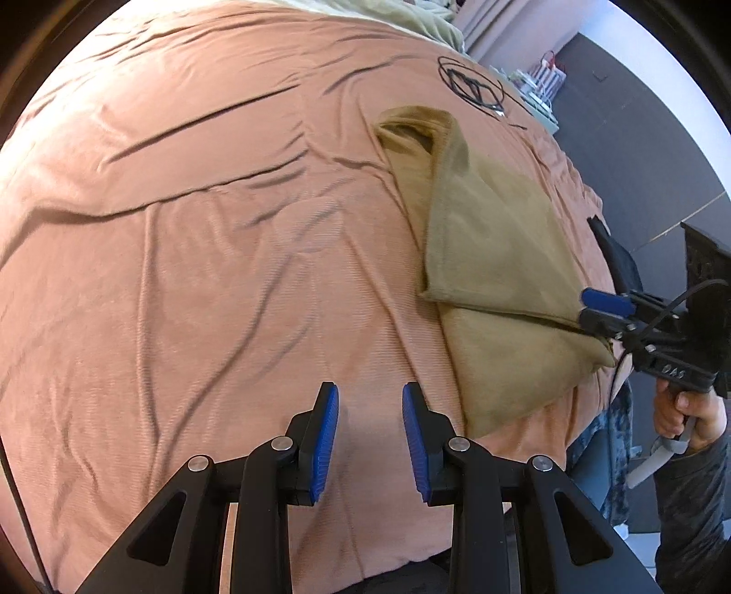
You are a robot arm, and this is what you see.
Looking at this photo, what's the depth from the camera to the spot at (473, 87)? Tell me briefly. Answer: Roughly 482 mm.
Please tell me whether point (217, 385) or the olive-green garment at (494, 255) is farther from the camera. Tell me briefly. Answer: The olive-green garment at (494, 255), by depth.
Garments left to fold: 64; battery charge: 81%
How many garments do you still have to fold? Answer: 64 garments
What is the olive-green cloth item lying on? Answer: The olive-green cloth item is lying on the salmon-pink bedspread.
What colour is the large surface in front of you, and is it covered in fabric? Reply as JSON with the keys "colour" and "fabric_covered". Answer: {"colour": "salmon pink", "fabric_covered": true}
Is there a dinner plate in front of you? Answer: No, there isn't.
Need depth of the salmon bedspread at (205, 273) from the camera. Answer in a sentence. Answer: It's about 149 mm away.
